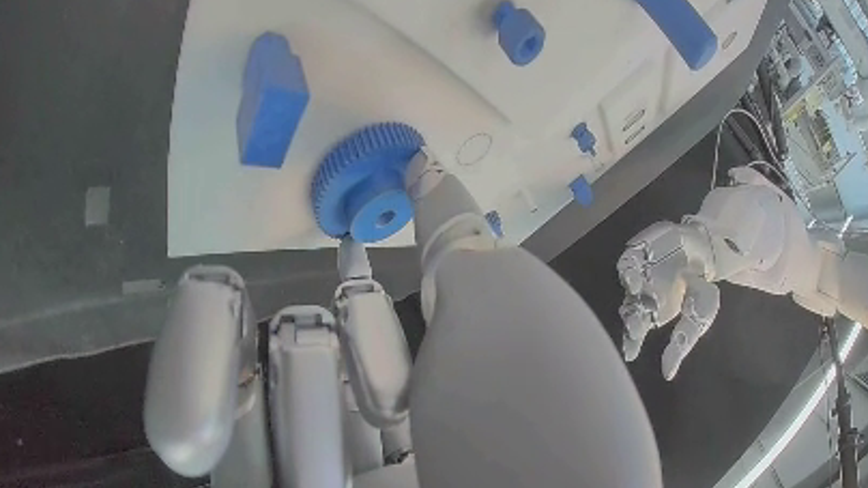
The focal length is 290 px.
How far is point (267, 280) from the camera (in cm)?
17.5
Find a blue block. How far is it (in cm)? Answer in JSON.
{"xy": [269, 97], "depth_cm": 5.4}
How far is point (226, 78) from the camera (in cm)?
6.5
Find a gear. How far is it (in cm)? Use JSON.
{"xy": [364, 185], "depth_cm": 11.5}
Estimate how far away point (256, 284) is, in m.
0.172
